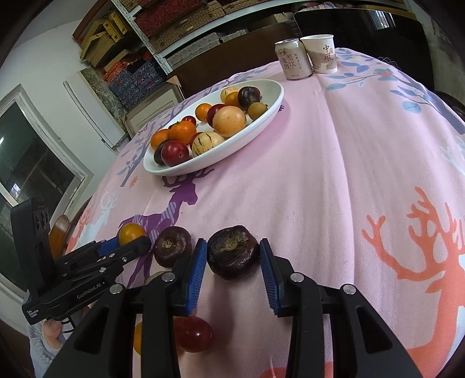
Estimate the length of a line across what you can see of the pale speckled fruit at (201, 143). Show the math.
Actual size ≈ 3.5 cm
Endpoints: (191, 149), (218, 134)
Apparent size = √((218 − 191)² + (149 − 134)²) = 31 px
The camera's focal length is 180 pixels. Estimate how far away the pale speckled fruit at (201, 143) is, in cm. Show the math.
Distance from the camera = focal length × actual size ÷ apparent size = 180 × 3.5 ÷ 31 = 20.3 cm
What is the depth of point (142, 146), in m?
0.471
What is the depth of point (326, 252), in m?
0.103
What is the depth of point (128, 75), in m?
1.039
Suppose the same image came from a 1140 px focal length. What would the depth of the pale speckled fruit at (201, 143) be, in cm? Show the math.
Distance from the camera = focal length × actual size ÷ apparent size = 1140 × 3.5 ÷ 31 = 128.7 cm
